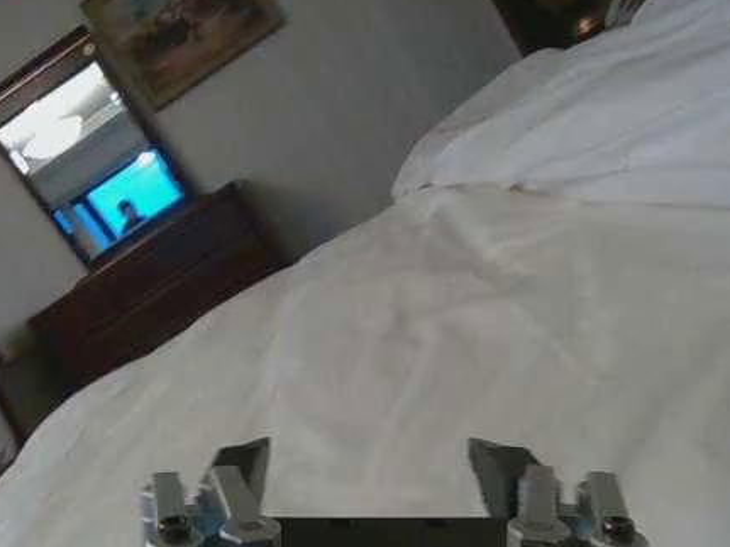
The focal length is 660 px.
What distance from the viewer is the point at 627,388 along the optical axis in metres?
0.374

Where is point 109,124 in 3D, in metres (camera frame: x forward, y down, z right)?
(3.317, -0.745, -1.281)

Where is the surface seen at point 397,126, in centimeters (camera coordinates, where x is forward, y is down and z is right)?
(349.8, -76.0, 16.5)

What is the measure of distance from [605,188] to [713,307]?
0.285 m

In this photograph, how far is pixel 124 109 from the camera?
10.870 ft

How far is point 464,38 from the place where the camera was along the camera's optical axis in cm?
346.2

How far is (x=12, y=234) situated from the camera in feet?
11.019

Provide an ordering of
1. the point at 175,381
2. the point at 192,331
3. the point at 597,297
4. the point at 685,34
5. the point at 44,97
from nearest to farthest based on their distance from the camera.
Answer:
the point at 597,297, the point at 685,34, the point at 175,381, the point at 192,331, the point at 44,97

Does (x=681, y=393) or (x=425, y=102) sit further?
(x=425, y=102)

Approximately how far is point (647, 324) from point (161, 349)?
1152mm

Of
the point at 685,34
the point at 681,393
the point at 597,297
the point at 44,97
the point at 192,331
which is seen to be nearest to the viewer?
the point at 681,393

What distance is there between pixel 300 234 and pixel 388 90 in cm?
86.7

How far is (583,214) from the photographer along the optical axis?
675mm

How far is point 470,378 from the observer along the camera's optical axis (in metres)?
0.499

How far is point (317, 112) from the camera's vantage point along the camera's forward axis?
11.306ft

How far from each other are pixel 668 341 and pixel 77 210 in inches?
134.32

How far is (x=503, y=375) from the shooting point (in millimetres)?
475

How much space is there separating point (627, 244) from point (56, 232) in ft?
11.038

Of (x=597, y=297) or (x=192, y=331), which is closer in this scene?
(x=597, y=297)

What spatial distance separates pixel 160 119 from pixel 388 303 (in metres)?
2.949

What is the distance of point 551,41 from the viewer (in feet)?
10.915

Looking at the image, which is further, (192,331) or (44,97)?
(44,97)

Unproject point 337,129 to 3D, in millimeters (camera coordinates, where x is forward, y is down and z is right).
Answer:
(3471, -739, -141)
